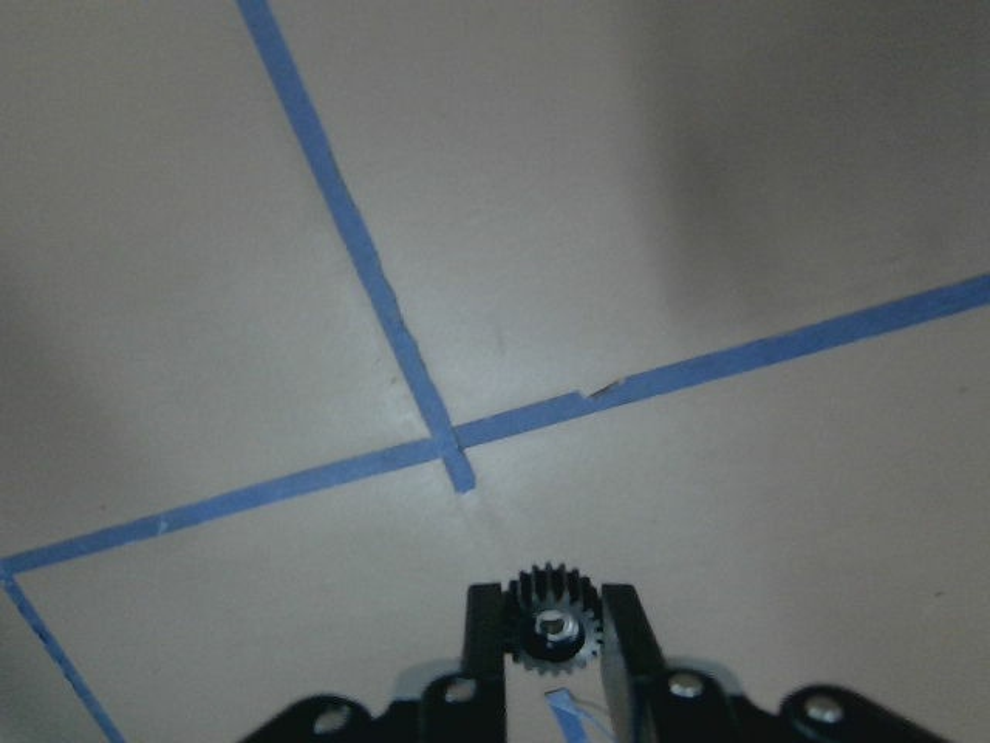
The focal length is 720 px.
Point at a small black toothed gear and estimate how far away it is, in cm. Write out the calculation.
Location: (551, 604)
Opposite edges: (553, 568), (553, 674)
Apparent size = 674 - 568 = 106 px
Physical size: about 2.1 cm
Depth = focal length * physical size / apparent size = 720 * 2.1 / 106 = 14.3 cm
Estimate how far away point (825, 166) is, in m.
0.216
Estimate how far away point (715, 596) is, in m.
0.276
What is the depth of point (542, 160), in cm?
22.9
